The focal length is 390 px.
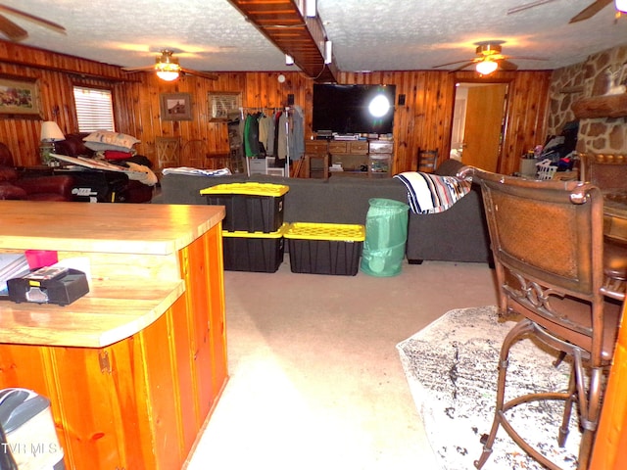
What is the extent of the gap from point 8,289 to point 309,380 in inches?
51.0

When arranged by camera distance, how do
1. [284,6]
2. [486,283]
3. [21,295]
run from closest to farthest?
[21,295] → [284,6] → [486,283]

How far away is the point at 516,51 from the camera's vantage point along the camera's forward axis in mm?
5219

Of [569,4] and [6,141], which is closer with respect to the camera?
[569,4]

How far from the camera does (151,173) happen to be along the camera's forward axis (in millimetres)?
5641

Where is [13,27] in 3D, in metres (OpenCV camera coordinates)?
(-2.32, -1.60, 3.02)

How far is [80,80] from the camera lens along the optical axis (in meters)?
6.24

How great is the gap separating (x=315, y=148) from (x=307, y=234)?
13.7ft

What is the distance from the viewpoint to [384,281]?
3145 millimetres

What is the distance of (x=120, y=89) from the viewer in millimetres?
7293

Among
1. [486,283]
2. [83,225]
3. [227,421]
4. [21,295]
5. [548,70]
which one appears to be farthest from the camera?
[548,70]

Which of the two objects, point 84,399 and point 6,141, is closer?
point 84,399

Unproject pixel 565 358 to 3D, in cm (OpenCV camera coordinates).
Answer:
(132, 65, 205)

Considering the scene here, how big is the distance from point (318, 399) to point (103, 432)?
946mm

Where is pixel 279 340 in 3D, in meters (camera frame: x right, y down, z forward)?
(-0.20, 0.61, 2.26)

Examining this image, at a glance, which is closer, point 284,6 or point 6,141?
point 284,6

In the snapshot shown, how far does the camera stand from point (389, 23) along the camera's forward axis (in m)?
3.95

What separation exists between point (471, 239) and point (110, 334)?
10.1 feet

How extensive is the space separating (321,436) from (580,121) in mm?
5869

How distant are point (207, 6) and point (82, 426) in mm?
3455

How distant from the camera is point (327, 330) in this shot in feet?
7.76

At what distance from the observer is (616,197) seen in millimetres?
1667

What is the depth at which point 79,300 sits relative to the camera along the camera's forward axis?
1089 millimetres
